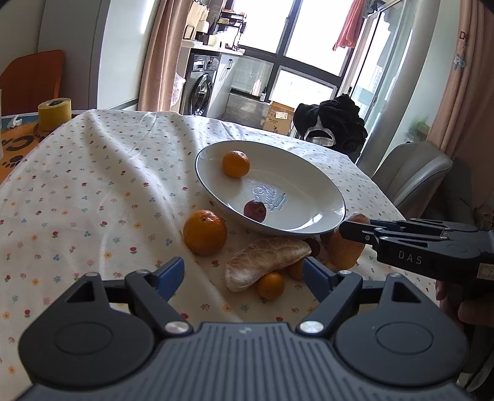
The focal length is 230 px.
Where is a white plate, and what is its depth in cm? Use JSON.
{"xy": [309, 191], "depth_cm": 34.9}
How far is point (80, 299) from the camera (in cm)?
7.0
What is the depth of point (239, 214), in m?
0.222
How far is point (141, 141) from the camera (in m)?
0.362
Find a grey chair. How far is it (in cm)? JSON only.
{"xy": [411, 173], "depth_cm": 97.5}
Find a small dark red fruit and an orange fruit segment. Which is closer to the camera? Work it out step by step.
Small dark red fruit: pixel (255, 210), depth ≈ 25.7 cm
Orange fruit segment: pixel (344, 250), depth ≈ 23.3 cm
Compare the depths: 23.3 < 25.7
Closer: orange fruit segment
